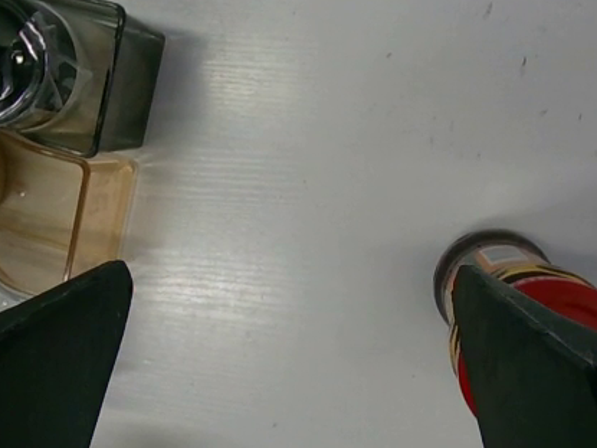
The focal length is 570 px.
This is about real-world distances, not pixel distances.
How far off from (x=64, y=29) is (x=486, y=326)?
23.1cm

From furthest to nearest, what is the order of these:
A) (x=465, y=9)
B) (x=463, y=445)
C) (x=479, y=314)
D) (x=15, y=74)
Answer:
(x=463, y=445) → (x=465, y=9) → (x=15, y=74) → (x=479, y=314)

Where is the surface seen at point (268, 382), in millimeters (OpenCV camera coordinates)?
(-19, 101, 367)

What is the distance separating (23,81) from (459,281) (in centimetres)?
20.4

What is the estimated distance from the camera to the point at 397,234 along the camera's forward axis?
1.113ft

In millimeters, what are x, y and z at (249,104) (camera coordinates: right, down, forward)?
(-30, -73, 343)

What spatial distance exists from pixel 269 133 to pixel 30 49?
14.2cm

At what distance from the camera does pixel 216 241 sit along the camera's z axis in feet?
1.177

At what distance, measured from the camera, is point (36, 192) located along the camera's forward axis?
373 millimetres

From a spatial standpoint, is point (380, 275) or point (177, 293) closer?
point (380, 275)

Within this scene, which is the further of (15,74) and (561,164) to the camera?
(561,164)

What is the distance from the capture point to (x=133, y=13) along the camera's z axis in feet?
1.135

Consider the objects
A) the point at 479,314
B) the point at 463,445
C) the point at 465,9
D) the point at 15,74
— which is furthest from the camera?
the point at 463,445

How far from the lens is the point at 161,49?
1.134ft

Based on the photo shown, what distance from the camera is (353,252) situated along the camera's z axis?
0.345 metres

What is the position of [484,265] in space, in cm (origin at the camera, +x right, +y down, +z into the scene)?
(8.4, 1.9, 25.4)

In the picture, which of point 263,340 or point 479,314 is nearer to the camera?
point 479,314

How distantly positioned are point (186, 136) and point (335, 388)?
7.24 inches

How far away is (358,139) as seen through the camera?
335 millimetres

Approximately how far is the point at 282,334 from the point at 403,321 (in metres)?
0.076

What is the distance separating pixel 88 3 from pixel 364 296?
0.223m

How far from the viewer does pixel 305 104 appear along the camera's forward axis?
1.106ft

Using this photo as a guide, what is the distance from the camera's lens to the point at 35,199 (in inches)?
14.72
